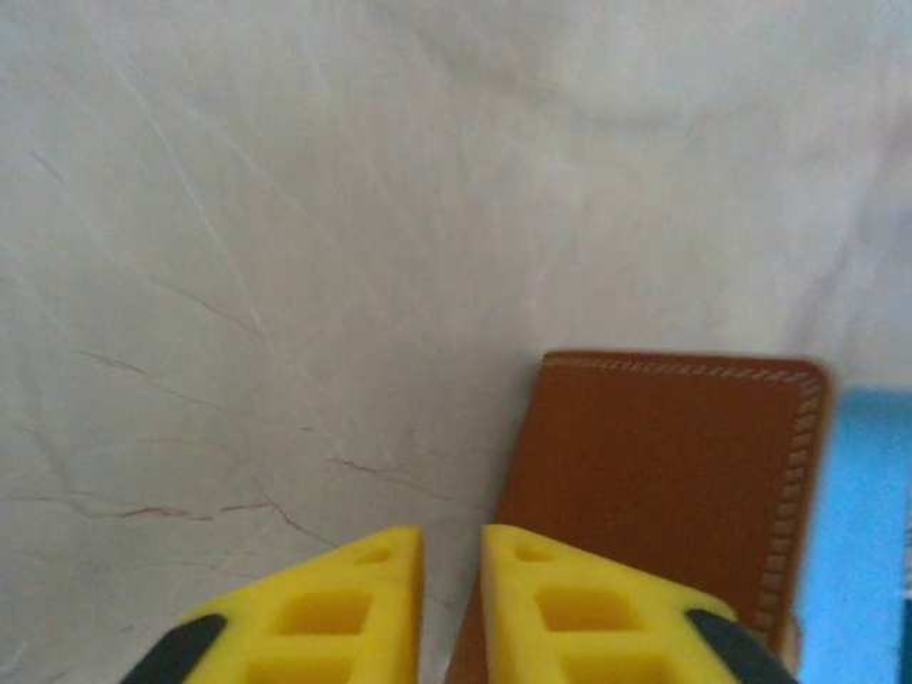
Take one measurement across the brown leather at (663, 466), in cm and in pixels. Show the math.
Real span: about 6.9 cm
Edges: (523, 424), (807, 509)
Span in pixels = sqrt((807 - 523)^2 + (509 - 424)^2) = 296 px
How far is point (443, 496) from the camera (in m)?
0.146
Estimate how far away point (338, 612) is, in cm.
7.2
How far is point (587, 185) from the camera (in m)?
0.174
